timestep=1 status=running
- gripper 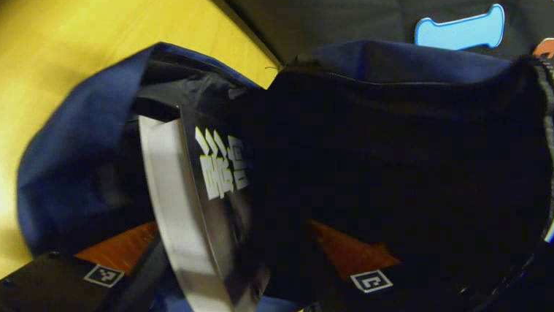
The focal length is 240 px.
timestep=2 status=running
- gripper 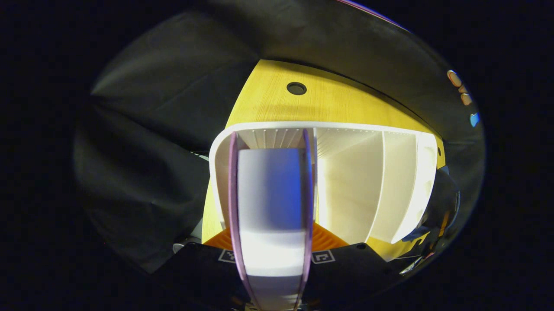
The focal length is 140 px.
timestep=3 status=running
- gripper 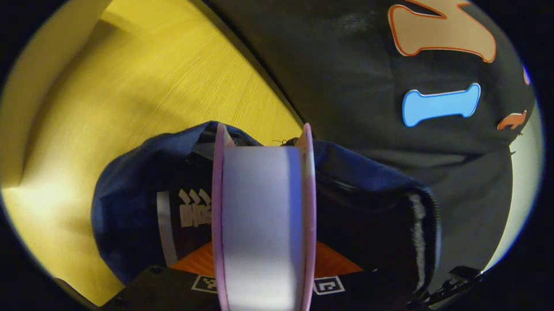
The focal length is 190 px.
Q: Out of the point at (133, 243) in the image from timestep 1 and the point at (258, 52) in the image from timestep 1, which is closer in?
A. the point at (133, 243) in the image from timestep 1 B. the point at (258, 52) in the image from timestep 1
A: A. the point at (133, 243) in the image from timestep 1
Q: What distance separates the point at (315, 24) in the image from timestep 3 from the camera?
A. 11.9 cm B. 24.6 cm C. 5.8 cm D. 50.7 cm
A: B. 24.6 cm
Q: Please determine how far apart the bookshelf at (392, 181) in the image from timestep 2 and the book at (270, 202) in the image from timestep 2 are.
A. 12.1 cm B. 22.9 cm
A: B. 22.9 cm
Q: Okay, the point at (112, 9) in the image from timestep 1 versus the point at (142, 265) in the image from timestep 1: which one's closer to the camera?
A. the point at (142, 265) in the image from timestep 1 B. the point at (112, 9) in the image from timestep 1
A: A. the point at (142, 265) in the image from timestep 1
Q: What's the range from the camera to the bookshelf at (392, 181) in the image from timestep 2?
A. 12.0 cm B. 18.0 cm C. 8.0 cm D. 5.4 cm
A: B. 18.0 cm
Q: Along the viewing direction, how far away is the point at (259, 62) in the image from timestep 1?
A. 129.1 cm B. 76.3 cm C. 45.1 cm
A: C. 45.1 cm
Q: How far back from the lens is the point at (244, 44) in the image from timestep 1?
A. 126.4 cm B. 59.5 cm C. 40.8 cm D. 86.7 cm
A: C. 40.8 cm
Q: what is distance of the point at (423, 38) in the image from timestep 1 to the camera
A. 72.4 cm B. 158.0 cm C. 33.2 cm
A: C. 33.2 cm
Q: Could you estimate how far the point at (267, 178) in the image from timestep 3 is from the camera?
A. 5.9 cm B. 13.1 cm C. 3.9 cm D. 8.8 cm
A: D. 8.8 cm
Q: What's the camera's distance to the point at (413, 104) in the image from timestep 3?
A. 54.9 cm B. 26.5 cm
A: B. 26.5 cm
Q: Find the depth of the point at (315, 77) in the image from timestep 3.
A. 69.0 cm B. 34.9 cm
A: B. 34.9 cm
